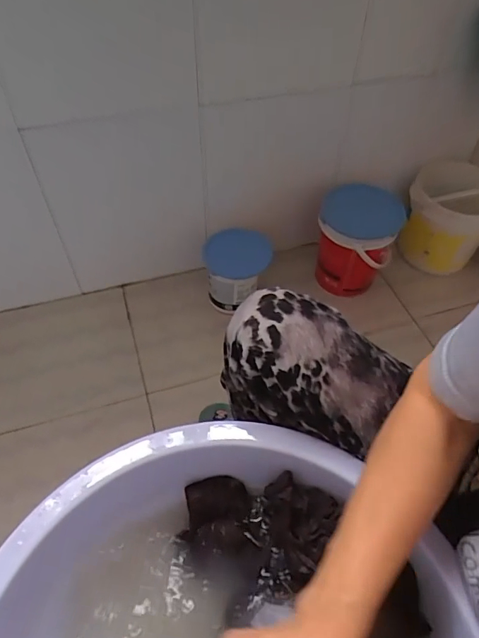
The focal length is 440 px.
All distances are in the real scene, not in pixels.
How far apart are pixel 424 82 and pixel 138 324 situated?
0.759 meters

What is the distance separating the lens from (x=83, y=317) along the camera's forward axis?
38.74 inches

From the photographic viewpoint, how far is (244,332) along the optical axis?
42.2cm

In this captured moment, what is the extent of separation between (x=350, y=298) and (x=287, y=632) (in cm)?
83.2

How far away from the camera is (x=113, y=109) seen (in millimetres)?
782

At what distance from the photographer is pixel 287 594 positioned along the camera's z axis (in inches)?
16.25

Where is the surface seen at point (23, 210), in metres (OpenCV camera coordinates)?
(-0.420, -0.211, 0.860)

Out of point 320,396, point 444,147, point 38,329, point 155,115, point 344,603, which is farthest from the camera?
point 444,147

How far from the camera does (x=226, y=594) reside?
1.394 feet

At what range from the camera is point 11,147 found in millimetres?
748

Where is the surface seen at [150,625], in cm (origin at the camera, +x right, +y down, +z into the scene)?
(-8.3, 28.6, 41.2)

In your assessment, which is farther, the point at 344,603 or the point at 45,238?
the point at 45,238

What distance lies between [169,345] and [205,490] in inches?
20.75

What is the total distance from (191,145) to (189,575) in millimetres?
717

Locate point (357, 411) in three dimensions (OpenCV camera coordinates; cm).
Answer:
(11.0, 8.6, 41.2)

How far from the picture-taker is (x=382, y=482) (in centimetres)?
33.1

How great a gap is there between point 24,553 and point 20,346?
619mm

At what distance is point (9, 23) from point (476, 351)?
78.7 cm

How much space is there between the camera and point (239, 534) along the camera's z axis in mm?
448

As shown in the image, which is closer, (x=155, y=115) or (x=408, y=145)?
(x=155, y=115)

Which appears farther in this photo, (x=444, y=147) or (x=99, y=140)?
(x=444, y=147)

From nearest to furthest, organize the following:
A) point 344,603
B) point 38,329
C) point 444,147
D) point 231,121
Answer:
1. point 344,603
2. point 231,121
3. point 38,329
4. point 444,147

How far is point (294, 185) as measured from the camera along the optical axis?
3.869 ft
